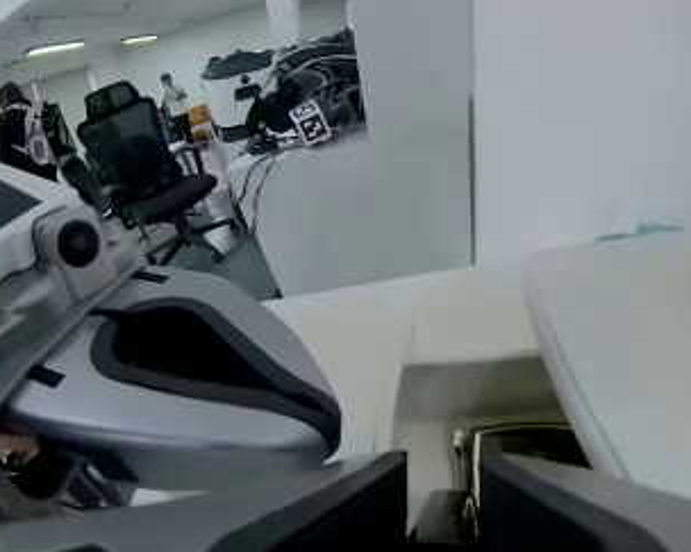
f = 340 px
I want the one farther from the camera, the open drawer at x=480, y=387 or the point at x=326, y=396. open drawer at x=480, y=387
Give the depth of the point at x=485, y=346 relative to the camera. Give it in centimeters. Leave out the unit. 23.2
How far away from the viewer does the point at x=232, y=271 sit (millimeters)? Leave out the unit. 2061
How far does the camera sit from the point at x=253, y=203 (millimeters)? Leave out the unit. 860
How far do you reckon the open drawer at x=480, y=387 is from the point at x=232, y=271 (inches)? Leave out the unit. 80.2
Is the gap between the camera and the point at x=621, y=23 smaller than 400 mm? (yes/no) Yes.
